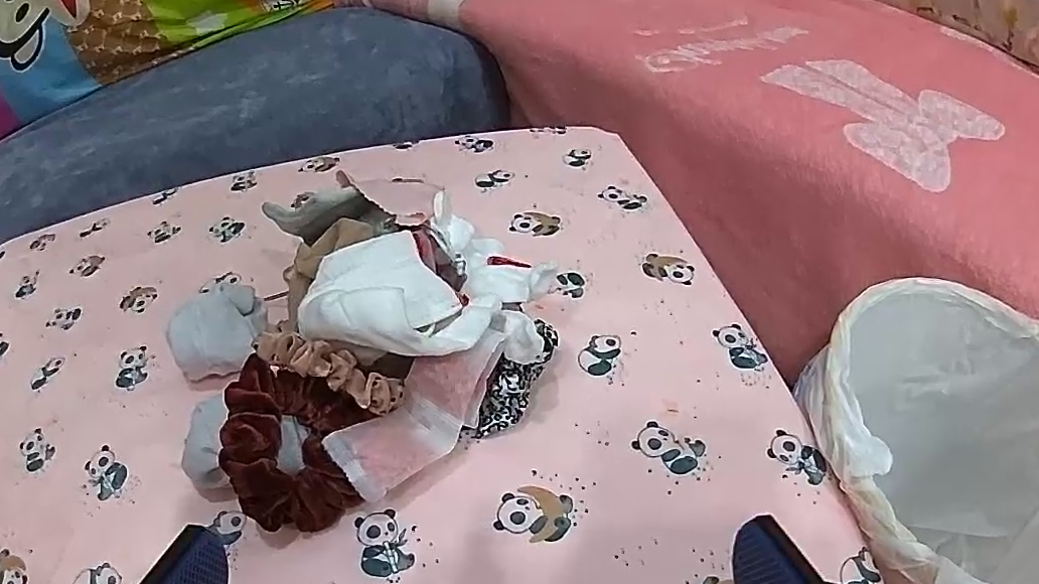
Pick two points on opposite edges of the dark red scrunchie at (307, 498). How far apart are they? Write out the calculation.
True size ~ 6.9 cm
Edges: (284, 523), (299, 375)
Size in pixels = sqrt((299 - 284)**2 + (523 - 375)**2) = 149 px
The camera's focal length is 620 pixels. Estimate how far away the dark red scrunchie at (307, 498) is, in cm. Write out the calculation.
Distance = focal length * true size / size in pixels = 620 * 6.9 / 149 = 28.7 cm
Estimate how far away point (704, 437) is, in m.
0.30
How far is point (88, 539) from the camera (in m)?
0.28
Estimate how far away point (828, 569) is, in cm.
24.3
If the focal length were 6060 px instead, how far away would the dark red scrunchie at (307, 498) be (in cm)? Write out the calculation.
Distance = focal length * true size / size in pixels = 6060 * 6.9 / 149 = 280.6 cm
